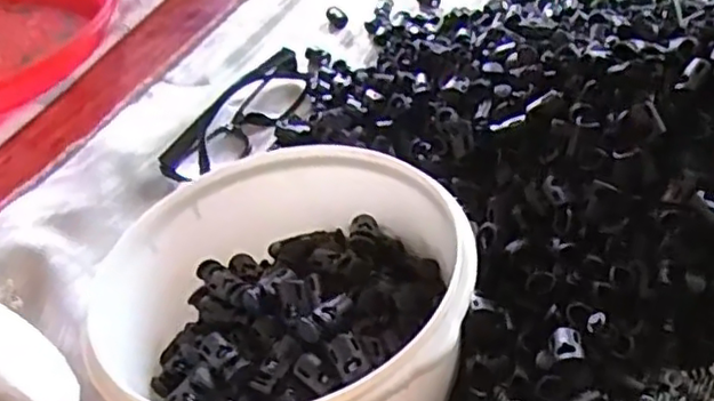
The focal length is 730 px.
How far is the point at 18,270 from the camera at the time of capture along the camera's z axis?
16.92 inches

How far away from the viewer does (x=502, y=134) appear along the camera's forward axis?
1.203 ft

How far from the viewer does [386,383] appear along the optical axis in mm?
256

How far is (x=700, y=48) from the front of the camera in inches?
13.50

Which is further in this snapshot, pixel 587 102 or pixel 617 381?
pixel 587 102

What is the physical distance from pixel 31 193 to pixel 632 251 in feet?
1.276

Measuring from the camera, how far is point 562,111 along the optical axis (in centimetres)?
35.6

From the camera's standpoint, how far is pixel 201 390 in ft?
1.036

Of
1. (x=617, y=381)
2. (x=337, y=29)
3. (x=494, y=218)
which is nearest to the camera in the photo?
(x=617, y=381)

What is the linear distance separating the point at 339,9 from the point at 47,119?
0.808 ft

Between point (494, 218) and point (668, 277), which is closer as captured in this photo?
point (668, 277)

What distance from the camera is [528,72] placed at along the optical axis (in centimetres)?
38.5

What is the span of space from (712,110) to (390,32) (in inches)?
11.62

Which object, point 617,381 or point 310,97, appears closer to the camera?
point 617,381

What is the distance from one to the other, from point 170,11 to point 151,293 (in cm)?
39.4

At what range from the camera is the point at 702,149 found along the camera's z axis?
1.051 ft

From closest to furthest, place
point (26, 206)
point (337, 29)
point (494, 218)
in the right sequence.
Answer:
point (494, 218) < point (26, 206) < point (337, 29)

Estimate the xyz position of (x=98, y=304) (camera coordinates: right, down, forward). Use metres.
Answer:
(-0.114, 0.046, 0.330)

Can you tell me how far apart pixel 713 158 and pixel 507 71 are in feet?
0.409

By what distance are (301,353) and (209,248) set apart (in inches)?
3.58

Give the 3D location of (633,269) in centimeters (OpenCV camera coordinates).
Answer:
(12.0, 3.0, 30.6)

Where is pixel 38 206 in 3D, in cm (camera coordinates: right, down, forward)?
(-20.2, 0.4, 48.1)

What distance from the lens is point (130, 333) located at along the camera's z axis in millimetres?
344
